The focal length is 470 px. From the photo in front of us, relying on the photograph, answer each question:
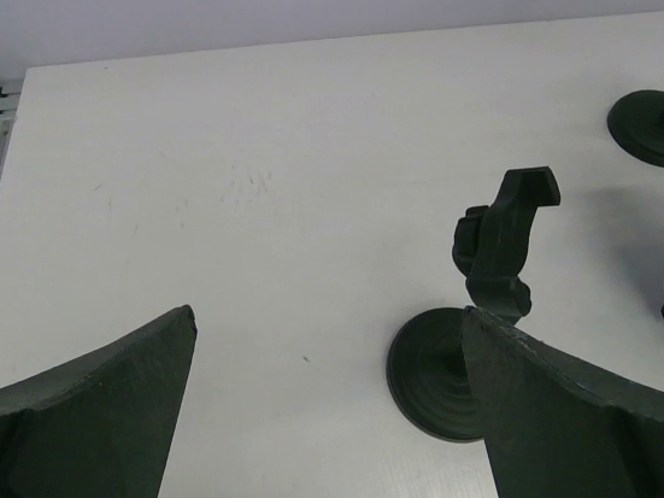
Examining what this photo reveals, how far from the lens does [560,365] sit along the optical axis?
0.093 meters

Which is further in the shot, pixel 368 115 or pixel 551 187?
pixel 368 115

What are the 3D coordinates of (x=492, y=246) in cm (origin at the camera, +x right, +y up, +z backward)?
(7.6, 0.1, -22.3)

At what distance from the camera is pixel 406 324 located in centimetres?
40.5

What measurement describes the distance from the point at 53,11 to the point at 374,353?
0.522 metres

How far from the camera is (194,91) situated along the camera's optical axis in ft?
1.866

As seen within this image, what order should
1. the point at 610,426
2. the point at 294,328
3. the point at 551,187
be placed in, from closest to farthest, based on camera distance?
the point at 610,426 → the point at 551,187 → the point at 294,328

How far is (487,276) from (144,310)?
12.37 inches

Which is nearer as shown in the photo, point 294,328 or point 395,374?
point 395,374

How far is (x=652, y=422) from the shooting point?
0.059 metres

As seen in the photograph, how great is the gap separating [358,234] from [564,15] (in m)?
0.472

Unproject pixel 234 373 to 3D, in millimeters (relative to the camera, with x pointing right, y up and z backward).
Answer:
(-81, -103, -388)

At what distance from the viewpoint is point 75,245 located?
45.1cm

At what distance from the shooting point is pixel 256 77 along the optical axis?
58.2 cm

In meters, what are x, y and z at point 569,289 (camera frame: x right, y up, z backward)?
(0.220, -0.038, -0.435)

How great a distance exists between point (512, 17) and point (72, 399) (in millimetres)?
724

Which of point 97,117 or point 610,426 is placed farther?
point 97,117

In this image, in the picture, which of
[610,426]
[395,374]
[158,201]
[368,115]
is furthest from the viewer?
[368,115]

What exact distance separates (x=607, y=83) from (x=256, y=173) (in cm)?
45.1

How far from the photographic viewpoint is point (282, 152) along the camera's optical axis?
0.516m

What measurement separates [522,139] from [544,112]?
5.7 cm

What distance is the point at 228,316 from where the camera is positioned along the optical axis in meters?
0.414

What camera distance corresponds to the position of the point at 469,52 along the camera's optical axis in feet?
2.018
